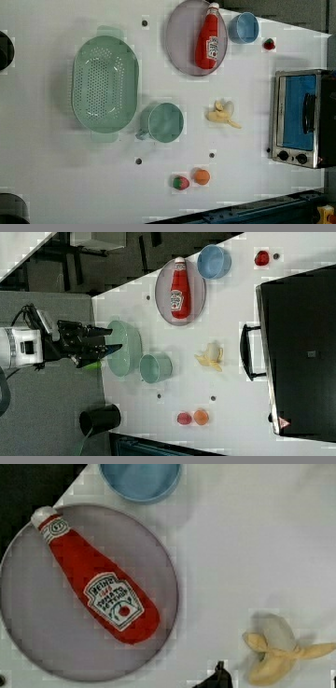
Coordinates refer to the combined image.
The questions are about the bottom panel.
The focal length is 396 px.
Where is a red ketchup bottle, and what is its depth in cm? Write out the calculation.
Position in the image: (94, 584)
Endpoints: (75, 591), (107, 558)
Size in pixels = sqrt((107 - 75)^2 + (591 - 558)^2) = 46 px
Actual size: about 6.1 cm
Distance = focal length * actual size / size in pixels = 396 * 6.1 / 46 = 52.5 cm
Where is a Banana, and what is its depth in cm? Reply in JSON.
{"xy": [279, 651], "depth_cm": 56.1}
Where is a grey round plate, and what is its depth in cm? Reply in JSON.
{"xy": [38, 638], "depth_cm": 56.8}
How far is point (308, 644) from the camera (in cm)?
57.8
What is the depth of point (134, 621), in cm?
52.0
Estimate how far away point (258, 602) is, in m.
0.579
